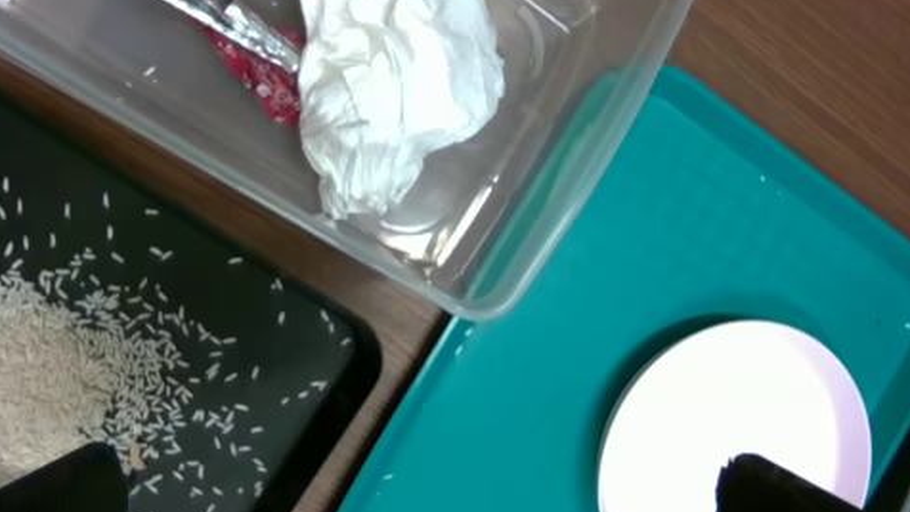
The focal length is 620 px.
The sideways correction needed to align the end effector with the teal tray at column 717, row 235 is 7.2 inches to the right.
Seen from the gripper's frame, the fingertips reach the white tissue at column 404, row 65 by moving 0.4 inches to the left, 1.0 inches up and 9.2 inches forward.
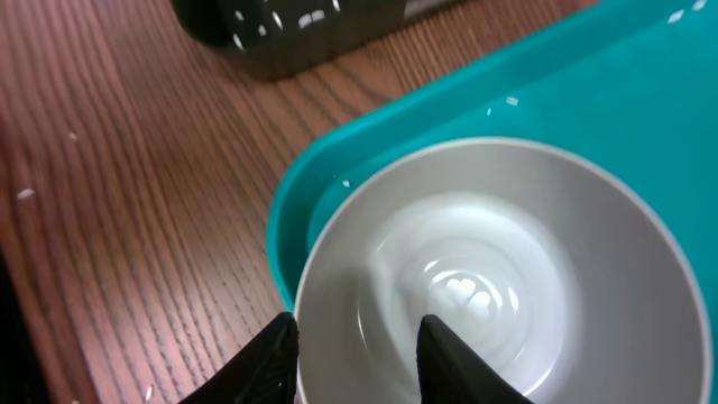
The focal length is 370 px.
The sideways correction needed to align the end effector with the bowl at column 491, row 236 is 2.2 inches to the right.
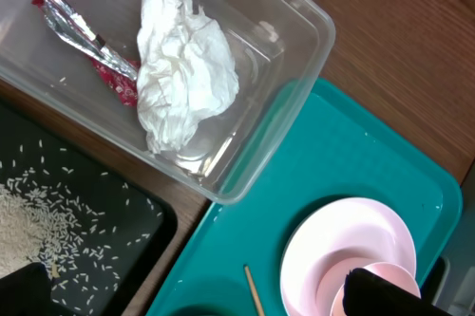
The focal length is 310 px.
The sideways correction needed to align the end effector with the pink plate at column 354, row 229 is 7.7 inches to the right.
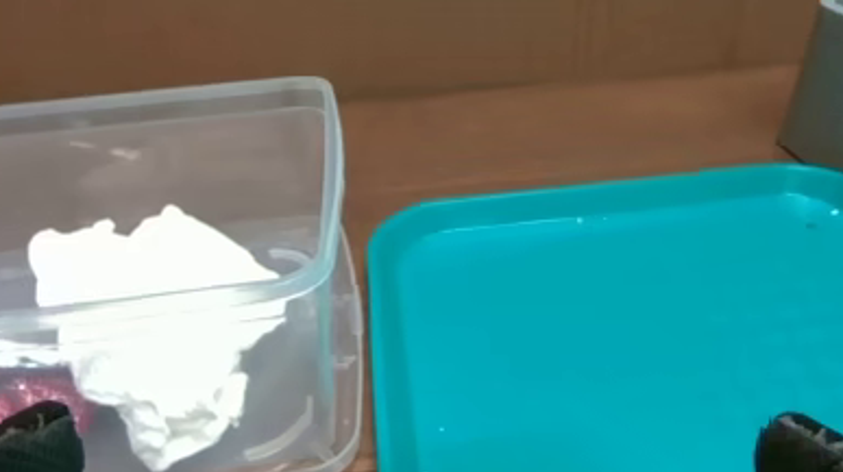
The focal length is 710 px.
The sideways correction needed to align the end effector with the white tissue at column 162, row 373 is 4.0 inches to the left.
